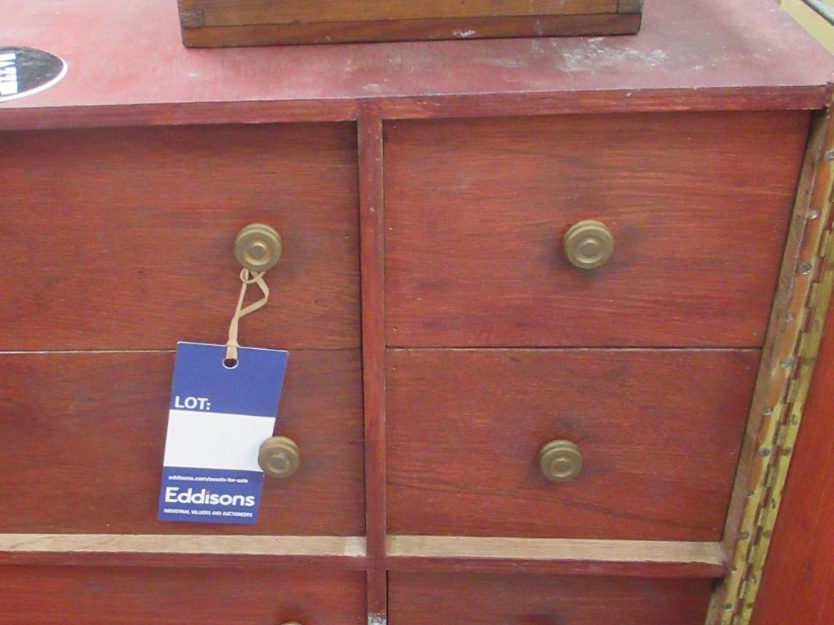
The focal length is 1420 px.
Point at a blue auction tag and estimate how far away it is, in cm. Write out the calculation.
Pixel: (218, 434)
Endpoints: (200, 522), (240, 349)
Size in pixels = √((240 - 200)² + (522 - 349)²) = 178 px
True size ≈ 12.7 cm
Depth = focal length · true size / size in pixels = 1420 · 12.7 / 178 = 101.3 cm
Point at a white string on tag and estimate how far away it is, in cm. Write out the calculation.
Pixel: (243, 313)
Endpoints: (225, 364), (256, 273)
Size in pixels = √((256 - 225)² + (364 - 273)²) = 96 px
True size ≈ 6.5 cm
Depth = focal length · true size / size in pixels = 1420 · 6.5 / 96 = 96.1 cm
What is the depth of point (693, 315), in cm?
94.7
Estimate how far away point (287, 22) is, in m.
0.960
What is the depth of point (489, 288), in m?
0.949
